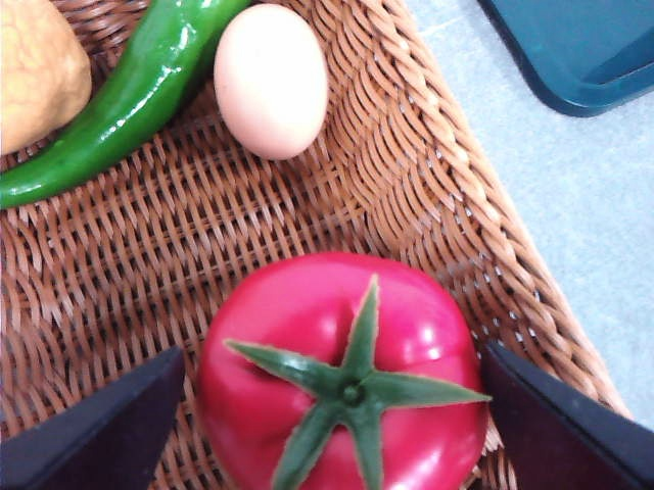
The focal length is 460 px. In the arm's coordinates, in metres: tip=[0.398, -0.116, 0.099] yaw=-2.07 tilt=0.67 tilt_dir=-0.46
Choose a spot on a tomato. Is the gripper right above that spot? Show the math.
Tomato: at (342, 379)
Going straight down, the gripper lands at: (338, 356)
Gap right in the picture ≈ 0.001 m
Gap up in the picture ≈ -0.006 m
Picture right, in the arm's axes = (cos(yaw), sin(yaw)) = (cos(-2.07), sin(-2.07)) = (-0.479, -0.878)
Picture up, in the arm's axes = (-sin(yaw), cos(yaw)) = (0.878, -0.479)
Move = gap right × picture right + gap up × picture up = 0.001 × (-0.479, -0.878) + (-0.006) × (0.878, -0.479) = (-0.006, 0.002) m
Goal = tip + move = (0.398, -0.116) + (-0.006, 0.002) = (0.392, -0.114) m
Distance to move = √((-0.006)² + 0.002²) = 0.006 m
Lined up (within 0.02 m)? 0.006 < 0.02, so yes
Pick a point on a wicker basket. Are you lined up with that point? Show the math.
Wicker basket: at (450, 235)
Going straight down, the gripper lands at: (338, 356)
Gap right in the picture ≈ 0.037 m
Gap up in the picture ≈ 0.041 m
Picture right, in the arm's axes = (cos(yaw), sin(yaw)) = (cos(-2.07), sin(-2.07)) = (-0.479, -0.878)
Picture up, in the arm's axes = (-sin(yaw), cos(yaw)) = (0.878, -0.479)
Move = gap right × picture right + gap up × picture up = 0.037 × (-0.479, -0.878) + 0.041 × (0.878, -0.479) = (0.018, -0.052) m
Goal = tip + move = (0.398, -0.116) + (0.018, -0.052) = (0.416, -0.168) m
Distance to move = √(0.018² + (-0.052)²) = 0.055 m
Lined up (within 0.02 m)? 0.055 ≥ 0.02, so no
